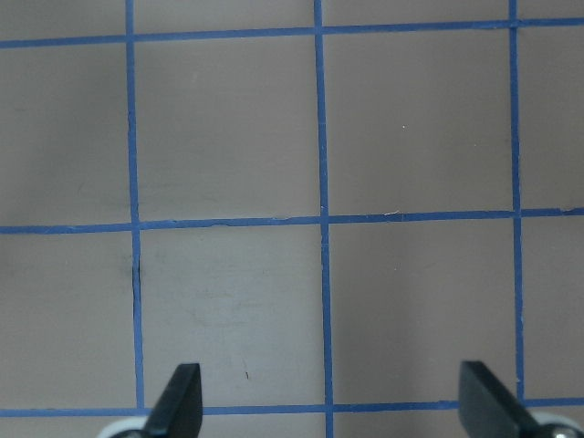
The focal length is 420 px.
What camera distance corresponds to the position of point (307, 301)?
20.99 inches

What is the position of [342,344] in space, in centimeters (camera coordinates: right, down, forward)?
(5.9, 15.9, 53.2)

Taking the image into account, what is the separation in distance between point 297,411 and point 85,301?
11.99 inches

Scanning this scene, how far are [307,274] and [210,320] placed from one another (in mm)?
137

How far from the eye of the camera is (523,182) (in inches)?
20.74

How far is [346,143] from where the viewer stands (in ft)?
1.744

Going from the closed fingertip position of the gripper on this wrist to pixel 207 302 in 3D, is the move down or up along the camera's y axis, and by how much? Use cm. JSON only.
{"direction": "down", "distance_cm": 4.9}

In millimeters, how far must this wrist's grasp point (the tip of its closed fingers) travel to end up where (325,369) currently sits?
396

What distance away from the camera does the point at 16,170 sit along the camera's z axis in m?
0.540

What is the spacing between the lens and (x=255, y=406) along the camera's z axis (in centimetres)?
53.5

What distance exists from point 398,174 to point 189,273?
11.49 inches

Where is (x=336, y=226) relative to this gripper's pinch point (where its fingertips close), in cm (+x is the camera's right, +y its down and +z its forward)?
(3.9, -4.8, 37.2)

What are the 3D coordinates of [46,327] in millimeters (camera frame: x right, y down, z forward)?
(-319, 140, 540)

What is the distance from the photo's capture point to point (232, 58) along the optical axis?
0.534 metres

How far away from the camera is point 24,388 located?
1.773 ft

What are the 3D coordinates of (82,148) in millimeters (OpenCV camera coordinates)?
(-272, -89, 538)

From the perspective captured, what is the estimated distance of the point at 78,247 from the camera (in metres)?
0.539

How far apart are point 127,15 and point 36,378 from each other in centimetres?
47.9

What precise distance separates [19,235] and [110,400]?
9.49 inches

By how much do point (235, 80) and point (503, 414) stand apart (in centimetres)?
49.6

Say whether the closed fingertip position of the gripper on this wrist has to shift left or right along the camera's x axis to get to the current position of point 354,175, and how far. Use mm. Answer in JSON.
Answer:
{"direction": "right", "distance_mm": 62}

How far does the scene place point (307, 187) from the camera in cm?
53.3
